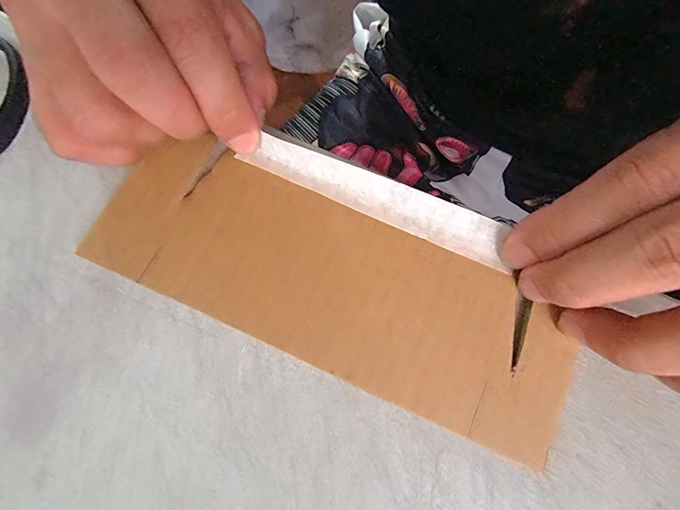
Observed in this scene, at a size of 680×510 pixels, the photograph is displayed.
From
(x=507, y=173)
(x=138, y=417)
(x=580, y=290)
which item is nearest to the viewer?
(x=580, y=290)

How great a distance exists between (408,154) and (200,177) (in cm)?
26.9

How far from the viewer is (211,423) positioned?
4.80 inches

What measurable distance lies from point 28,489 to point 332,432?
0.109m

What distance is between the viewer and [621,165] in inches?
3.78

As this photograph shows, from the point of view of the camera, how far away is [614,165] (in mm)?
98

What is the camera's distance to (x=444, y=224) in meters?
0.133

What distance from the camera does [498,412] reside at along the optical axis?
0.116 m

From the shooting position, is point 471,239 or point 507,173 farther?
point 507,173

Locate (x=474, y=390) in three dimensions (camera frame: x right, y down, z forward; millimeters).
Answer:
(48, 48, 118)

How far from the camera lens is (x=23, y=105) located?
0.153 metres

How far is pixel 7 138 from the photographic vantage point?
150 mm

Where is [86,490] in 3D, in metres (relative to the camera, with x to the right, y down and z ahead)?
(-0.089, 0.083, 0.117)

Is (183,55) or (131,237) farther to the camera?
(131,237)

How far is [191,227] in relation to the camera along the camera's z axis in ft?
0.445

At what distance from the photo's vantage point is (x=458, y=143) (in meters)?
0.345

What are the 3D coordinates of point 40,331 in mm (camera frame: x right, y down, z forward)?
(-118, 30, 131)

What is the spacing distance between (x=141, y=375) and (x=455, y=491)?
0.398 ft

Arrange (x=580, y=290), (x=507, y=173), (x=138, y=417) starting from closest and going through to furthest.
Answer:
(x=580, y=290) < (x=138, y=417) < (x=507, y=173)

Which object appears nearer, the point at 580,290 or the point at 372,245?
the point at 580,290

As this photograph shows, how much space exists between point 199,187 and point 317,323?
7.6 cm

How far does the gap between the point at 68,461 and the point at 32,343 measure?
0.047m
